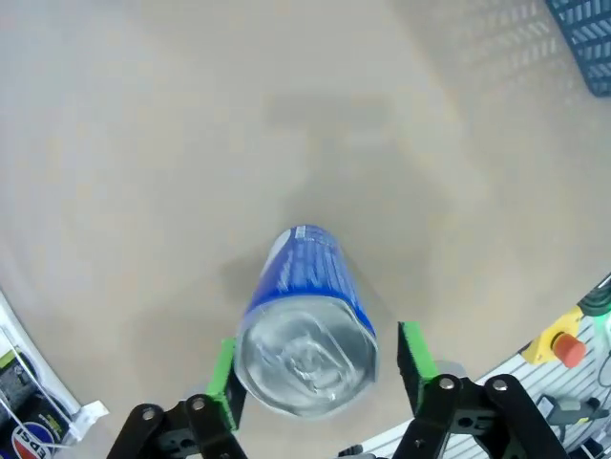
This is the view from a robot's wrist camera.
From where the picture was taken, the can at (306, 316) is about 0.112 metres away.
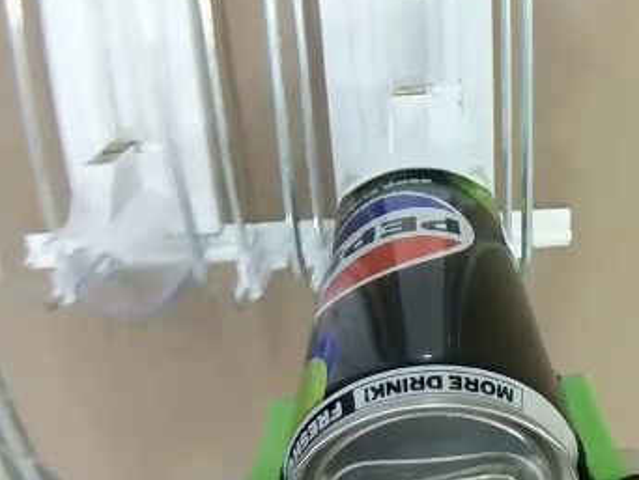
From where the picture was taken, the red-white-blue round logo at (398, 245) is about 0.159 metres away.
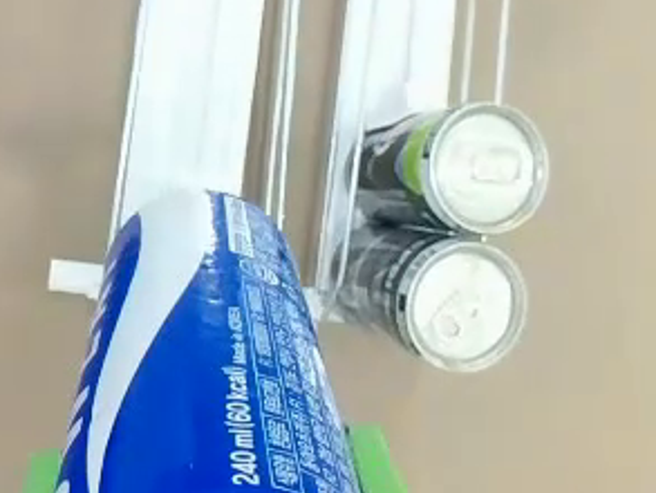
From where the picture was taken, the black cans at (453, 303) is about 0.335 metres away.
